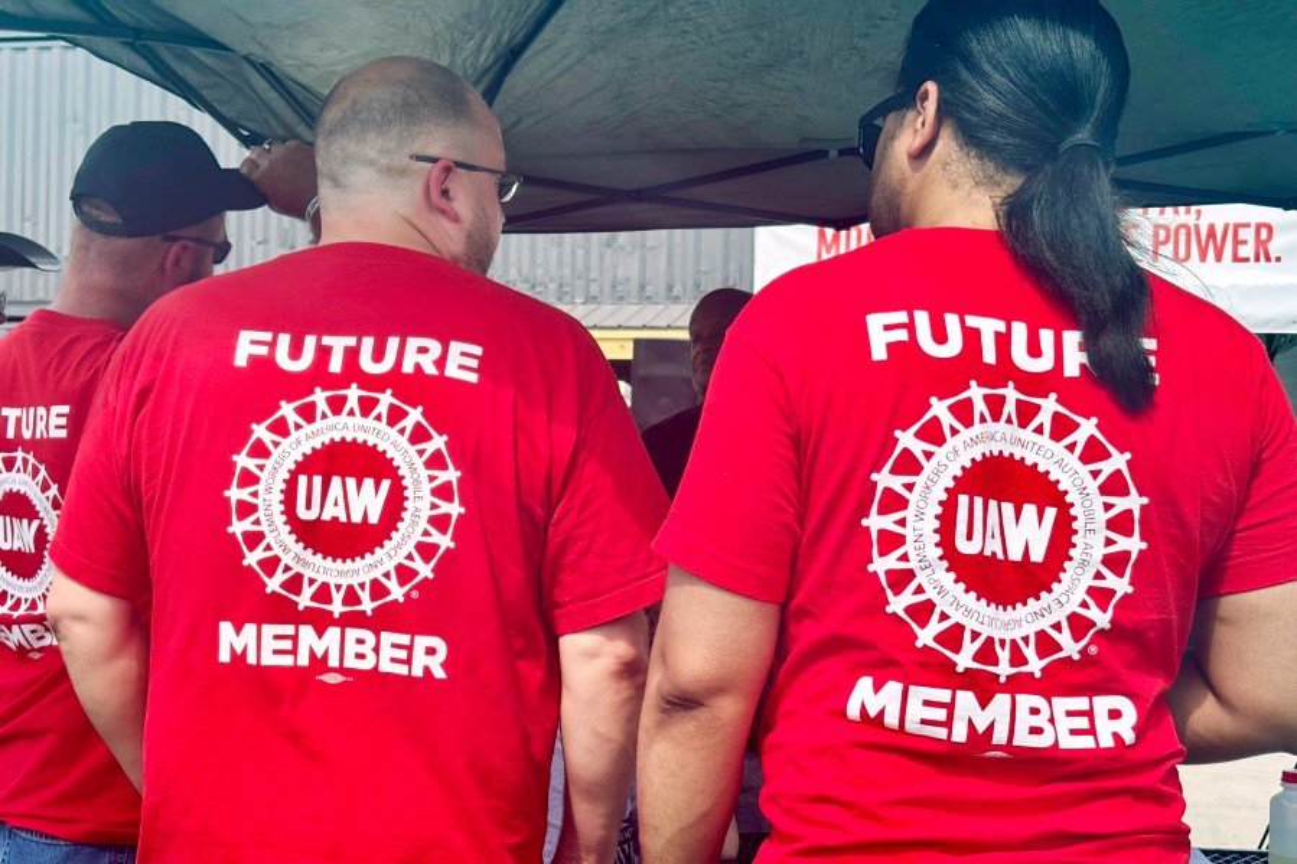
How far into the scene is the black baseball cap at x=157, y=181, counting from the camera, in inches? about 83.1in
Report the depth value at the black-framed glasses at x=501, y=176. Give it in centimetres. about 186.4cm
